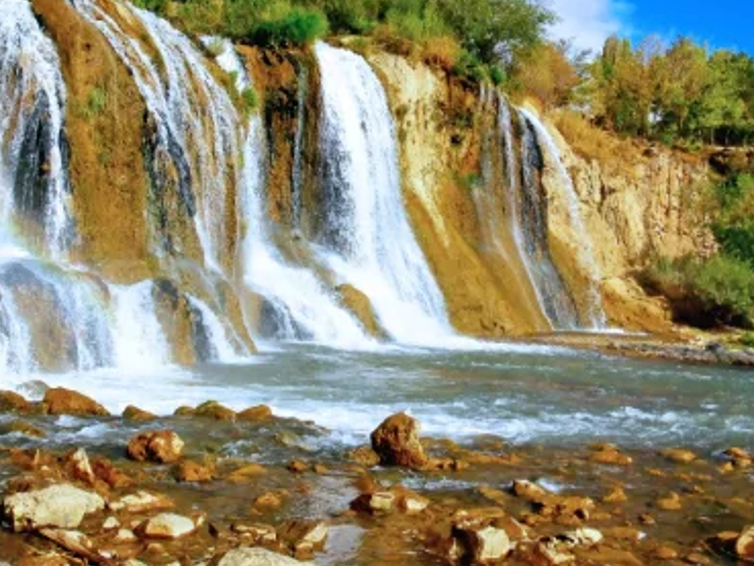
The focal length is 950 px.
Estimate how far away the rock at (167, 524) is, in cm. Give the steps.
Endpoints: (141, 525), (196, 525)
Physical size ~ 36.7 cm
Size in the image = 196 - 141 = 55 px
Distance = focal length * physical size / size in the image = 950 * 36.7 / 55 = 633.9 cm
